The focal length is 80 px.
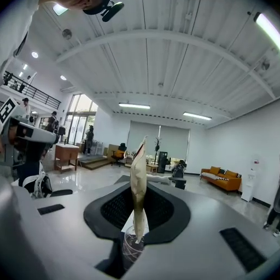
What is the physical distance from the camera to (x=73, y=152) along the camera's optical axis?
2040 millimetres

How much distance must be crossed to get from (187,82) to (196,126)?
10.815 ft

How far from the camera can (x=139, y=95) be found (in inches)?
103.88

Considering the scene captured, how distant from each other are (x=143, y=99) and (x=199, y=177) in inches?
175.18

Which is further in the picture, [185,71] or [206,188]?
[206,188]

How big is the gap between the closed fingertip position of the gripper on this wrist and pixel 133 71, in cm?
238.5

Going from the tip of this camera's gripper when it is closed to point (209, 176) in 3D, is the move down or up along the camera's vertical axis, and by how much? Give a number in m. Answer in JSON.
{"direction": "down", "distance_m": 1.368}

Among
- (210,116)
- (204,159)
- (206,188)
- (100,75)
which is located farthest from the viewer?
(204,159)

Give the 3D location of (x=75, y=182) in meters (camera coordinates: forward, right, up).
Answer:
(1.583, -1.589, -1.039)

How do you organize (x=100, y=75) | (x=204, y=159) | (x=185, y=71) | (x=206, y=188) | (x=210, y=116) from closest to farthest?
1. (x=185, y=71)
2. (x=100, y=75)
3. (x=206, y=188)
4. (x=210, y=116)
5. (x=204, y=159)

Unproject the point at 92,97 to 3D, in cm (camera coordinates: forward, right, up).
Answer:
(275.4, -183.8, 165.4)

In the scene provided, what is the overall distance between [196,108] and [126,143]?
3.681 metres

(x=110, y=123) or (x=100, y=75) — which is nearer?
(x=100, y=75)

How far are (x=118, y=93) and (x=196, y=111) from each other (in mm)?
3164

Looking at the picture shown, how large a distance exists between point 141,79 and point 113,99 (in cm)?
172.7

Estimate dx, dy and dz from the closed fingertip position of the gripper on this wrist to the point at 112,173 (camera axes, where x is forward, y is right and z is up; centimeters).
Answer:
(276.4, -102.3, -120.3)

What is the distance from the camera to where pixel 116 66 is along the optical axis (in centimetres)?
157.7

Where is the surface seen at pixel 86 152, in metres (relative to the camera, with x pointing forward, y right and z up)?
(3.707, -2.679, -0.617)

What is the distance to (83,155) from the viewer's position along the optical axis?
11.329ft

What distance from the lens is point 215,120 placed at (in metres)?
3.115

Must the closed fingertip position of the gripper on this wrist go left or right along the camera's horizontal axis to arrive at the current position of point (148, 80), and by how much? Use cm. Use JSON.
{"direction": "right", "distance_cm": 25.4}

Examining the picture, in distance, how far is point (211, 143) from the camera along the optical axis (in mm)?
3477

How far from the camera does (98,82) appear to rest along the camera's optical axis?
2.178m

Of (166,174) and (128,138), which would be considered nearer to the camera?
(166,174)

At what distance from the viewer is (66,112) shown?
16.683 feet

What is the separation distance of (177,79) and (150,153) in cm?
361.7

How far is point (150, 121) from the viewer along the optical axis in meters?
4.559
